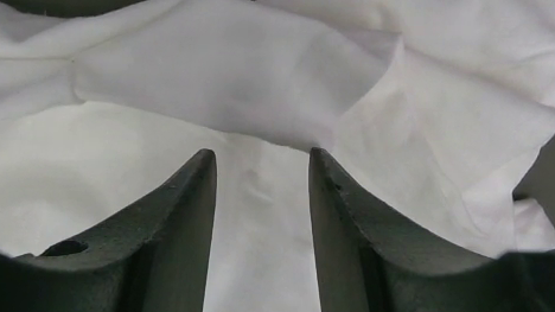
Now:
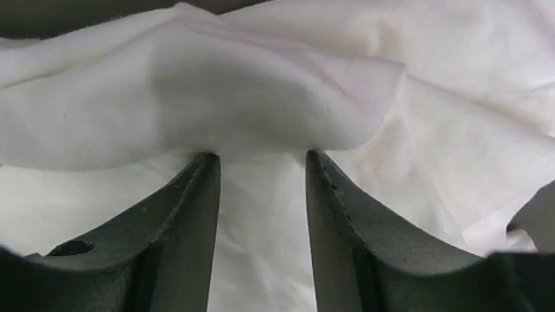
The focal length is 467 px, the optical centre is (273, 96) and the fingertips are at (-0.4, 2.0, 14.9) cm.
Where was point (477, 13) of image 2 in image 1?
out of view
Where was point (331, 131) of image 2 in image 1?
[333, 92]
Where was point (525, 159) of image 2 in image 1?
[517, 123]
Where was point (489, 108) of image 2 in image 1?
[482, 79]
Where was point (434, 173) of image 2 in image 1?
[433, 138]
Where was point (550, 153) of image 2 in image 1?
[539, 118]
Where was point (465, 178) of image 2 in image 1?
[462, 142]
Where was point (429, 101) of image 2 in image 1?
[427, 71]
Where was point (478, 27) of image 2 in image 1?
[468, 7]
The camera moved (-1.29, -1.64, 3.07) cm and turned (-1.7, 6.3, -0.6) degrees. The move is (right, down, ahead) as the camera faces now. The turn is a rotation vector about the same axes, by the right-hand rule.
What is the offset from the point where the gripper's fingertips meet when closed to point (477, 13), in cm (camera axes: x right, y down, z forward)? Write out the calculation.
Match in image 1: out of view, so can't triangulate
Depth by eye ≈ 15.5 cm
Right of the camera = (x − centre x) × depth ÷ focal length = (477 − 273) × 15.5 ÷ 467 = 6.8 cm
Down from the camera = (y − centre y) × depth ÷ focal length = (13 − 96) × 15.5 ÷ 467 = -2.8 cm
From the fingertips = (right, down, depth) − fingertips = (6.8, -2.8, 15.5) − (-0.4, 2.0, 14.9) = (7.2, -4.8, 0.6) cm
Between the fingers? no
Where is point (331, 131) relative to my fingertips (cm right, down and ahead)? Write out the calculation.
Match in image 1: (333, 92)
Lens distortion: small
With the camera's turn undone = (333, 92) rotated by (1.7, -6.3, 0.6) degrees = (281, 79)
Disparity in y = 79 − 131 = -52 px
Pixels from centre = 79 − 96 = -17 px
Depth = (focal length × move down − pixels from centre × move ahead) ÷ disparity = (467 × (-1.64) − (-17) × 3.07) ÷ (-52) = (-765.88 − (-52.19)) ÷ (-52) = -713.69 ÷ (-52) = 13.7 cm
Right of the camera = (x − centre x) × depth ÷ focal length = (331 − 273) × 13.7 ÷ 467 = 1.7 cm
Down from the camera = (y − centre y) × depth ÷ focal length = (131 − 96) × 13.7 ÷ 467 = 1.0 cm
From the fingertips = (right, down, depth) − fingertips = (1.7, 1.0, 13.7) − (-0.4, 2.0, 14.9) = (2.1, -1.0, -1.2) cm
Between the fingers? maybe
